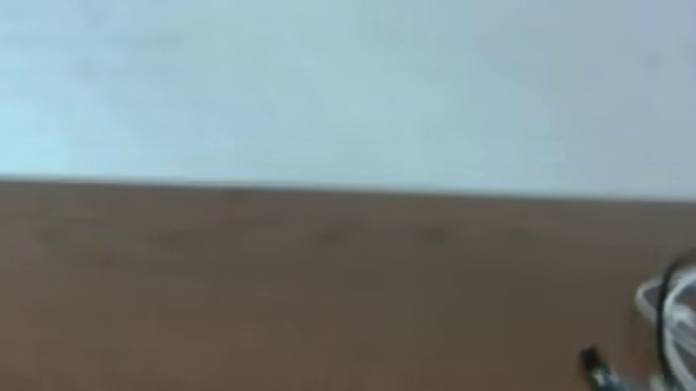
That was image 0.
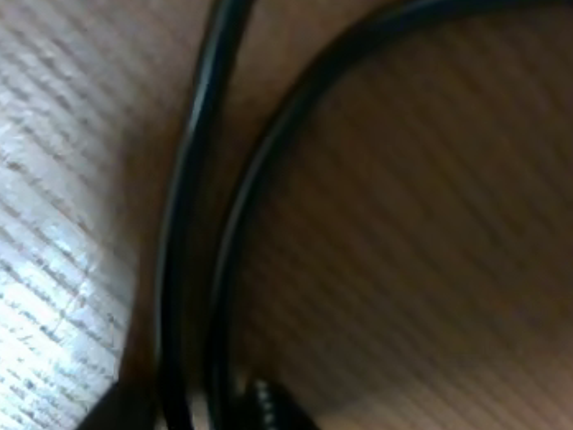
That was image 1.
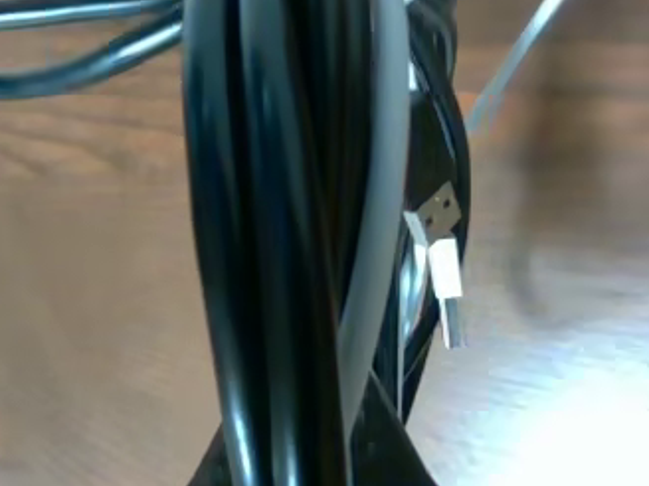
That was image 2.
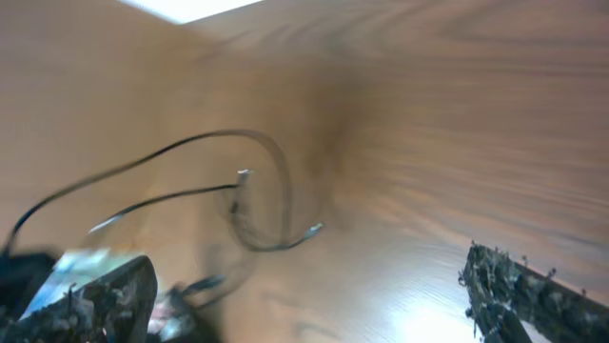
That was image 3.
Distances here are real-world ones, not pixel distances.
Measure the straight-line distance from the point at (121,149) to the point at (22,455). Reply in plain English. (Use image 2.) About 8.8 inches.
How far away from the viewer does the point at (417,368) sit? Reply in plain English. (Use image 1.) 3.9 inches from the camera.
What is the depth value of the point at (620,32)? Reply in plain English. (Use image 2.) Depth: 6.7 inches.
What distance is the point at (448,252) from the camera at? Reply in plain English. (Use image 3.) Its depth is about 13.5 inches.
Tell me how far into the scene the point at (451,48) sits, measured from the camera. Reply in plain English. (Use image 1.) Estimated at 3.1 inches.
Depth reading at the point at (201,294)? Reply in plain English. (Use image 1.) Around 3.4 inches.
